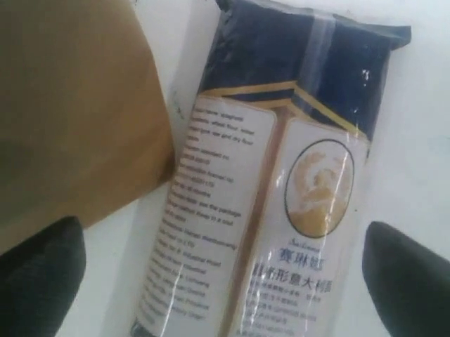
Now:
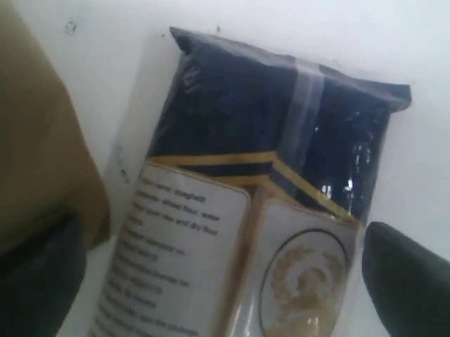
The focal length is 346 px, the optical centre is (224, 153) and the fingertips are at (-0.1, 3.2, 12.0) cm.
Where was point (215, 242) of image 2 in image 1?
[251, 150]
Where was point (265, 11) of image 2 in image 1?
out of view
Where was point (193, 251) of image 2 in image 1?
[235, 157]
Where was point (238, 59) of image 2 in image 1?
[265, 9]
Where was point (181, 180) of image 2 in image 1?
[225, 106]
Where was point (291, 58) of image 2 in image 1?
[310, 9]
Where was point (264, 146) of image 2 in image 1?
[287, 77]
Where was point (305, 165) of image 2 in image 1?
[319, 90]
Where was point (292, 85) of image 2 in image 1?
[309, 27]
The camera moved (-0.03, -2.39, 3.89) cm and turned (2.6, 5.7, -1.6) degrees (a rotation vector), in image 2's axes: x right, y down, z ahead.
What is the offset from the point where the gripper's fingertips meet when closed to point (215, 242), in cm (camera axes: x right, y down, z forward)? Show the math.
In image 1: (251, 150)
Lens distortion: small
Corrected for the turn = (251, 150) rotated by (-2.6, -5.7, 1.6) degrees = (216, 166)
Shift in y = 166 - 242 = -76 px
Pixels from centre = 166 - 153 = 13 px
Depth = (focal length * move down - pixels from centre * move ahead) / shift = (346 * (-2.39) - 13 * 3.89) / (-76) = (-826.94 - 50.57) / (-76) = -877.51 / (-76) = 11.5 cm
Right of the camera = (x - centre x) * depth / focal length = (215 - 224) * 11.5 / 346 = -0.3 cm
Down from the camera = (y - centre y) * depth / focal length = (242 - 153) * 11.5 / 346 = 3.0 cm
From the fingertips = (right, down, depth) - fingertips = (-0.3, 3.0, 11.5) - (-0.1, 3.2, 12.0) = (-0.2, -0.2, -0.5) cm
Would closing now pinch that exact spot? yes
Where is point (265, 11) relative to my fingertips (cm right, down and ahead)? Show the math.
In image 1: out of view, so can't triangulate
Depth by eye ≈ 15.1 cm
Right of the camera = (x - centre x) * depth / focal length = (265 - 224) * 15.1 / 346 = 1.8 cm
Down from the camera = (y - centre y) * depth / focal length = (11 - 153) * 15.1 / 346 = -6.2 cm
From the fingertips = (right, down, depth) - fingertips = (1.8, -6.2, 15.1) - (-0.1, 3.2, 12.0) = (1.9, -9.4, 3.1) cm
Would closing now pinch that exact spot? no
